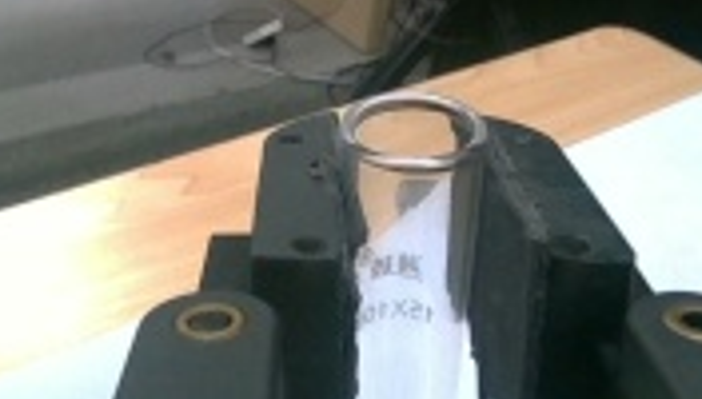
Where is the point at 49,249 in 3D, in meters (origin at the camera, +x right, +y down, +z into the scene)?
(-0.119, 0.020, 0.338)

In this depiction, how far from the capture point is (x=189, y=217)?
0.364 m

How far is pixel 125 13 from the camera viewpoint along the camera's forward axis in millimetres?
1986

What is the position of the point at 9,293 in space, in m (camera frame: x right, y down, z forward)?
(-0.126, 0.035, 0.315)

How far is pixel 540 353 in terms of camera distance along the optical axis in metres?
0.082

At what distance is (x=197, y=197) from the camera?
377mm

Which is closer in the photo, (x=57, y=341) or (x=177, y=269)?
(x=57, y=341)

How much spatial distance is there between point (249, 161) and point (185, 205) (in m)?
0.044

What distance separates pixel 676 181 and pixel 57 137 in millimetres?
1346

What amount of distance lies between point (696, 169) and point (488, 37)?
111.0cm

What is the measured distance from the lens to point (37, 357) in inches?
11.52

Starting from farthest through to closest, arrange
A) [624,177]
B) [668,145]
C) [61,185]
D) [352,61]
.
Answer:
[352,61] > [61,185] > [668,145] > [624,177]

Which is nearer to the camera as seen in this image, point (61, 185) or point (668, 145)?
point (668, 145)

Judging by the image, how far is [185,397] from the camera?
0.064 meters

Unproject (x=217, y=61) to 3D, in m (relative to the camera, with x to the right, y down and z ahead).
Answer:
(-0.288, -0.296, 1.845)

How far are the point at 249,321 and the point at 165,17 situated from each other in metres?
2.016

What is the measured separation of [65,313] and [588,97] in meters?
0.313

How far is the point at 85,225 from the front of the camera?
35.3 cm

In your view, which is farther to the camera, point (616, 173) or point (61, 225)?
point (616, 173)

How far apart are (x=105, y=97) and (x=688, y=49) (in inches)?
41.66

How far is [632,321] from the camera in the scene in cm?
7.6

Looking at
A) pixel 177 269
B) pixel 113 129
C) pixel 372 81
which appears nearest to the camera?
pixel 177 269

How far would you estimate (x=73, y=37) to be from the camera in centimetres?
186.4
